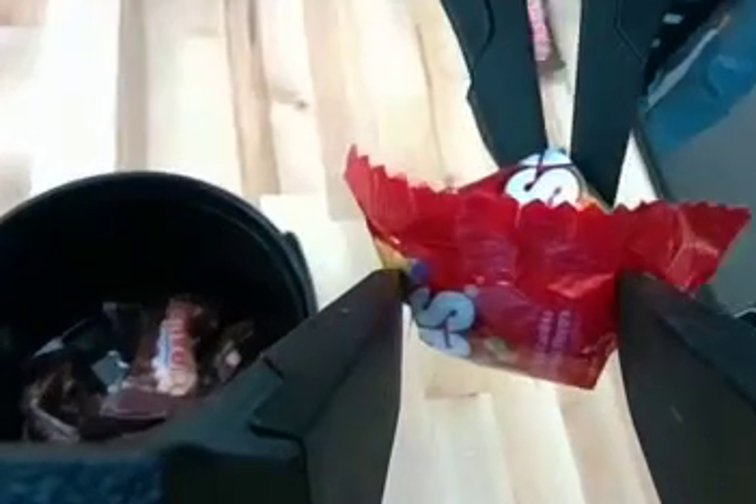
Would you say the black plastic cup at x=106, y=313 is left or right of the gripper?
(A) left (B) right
A
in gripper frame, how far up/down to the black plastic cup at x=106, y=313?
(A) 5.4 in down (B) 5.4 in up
A
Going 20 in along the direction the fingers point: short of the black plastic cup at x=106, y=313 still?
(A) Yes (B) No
B
